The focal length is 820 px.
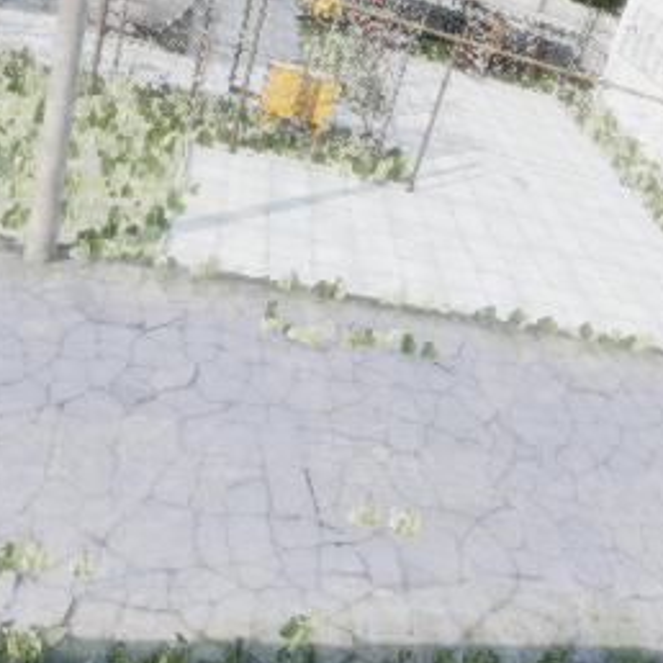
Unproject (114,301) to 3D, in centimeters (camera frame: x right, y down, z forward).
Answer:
(-357, -61, 1551)

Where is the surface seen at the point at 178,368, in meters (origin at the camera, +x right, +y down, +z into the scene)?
(-2.29, 0.52, 14.31)

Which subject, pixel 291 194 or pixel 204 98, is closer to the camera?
pixel 291 194

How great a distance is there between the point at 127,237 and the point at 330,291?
4.06 m

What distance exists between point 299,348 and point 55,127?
17.9ft

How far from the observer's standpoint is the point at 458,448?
14226 millimetres

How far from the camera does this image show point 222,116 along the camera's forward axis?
76.5 feet

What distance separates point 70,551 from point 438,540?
188 inches

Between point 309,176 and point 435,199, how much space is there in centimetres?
358

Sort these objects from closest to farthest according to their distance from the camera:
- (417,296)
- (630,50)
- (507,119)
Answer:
(417,296) → (507,119) → (630,50)

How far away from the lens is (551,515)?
1334 cm

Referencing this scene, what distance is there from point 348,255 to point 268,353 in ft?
14.6

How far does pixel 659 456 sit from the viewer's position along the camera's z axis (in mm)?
15280

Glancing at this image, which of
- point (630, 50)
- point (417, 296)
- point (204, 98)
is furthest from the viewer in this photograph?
point (630, 50)

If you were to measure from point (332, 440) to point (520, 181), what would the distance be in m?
15.1

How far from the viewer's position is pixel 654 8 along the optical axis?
110ft

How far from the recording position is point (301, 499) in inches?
493

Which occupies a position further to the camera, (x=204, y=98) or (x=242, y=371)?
(x=204, y=98)

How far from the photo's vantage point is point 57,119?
1442 cm

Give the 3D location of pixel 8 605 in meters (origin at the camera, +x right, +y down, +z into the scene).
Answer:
(-3.35, 2.91, 10.47)

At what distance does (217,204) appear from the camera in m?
19.4

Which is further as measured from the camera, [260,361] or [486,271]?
[486,271]

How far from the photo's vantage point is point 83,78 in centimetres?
2274
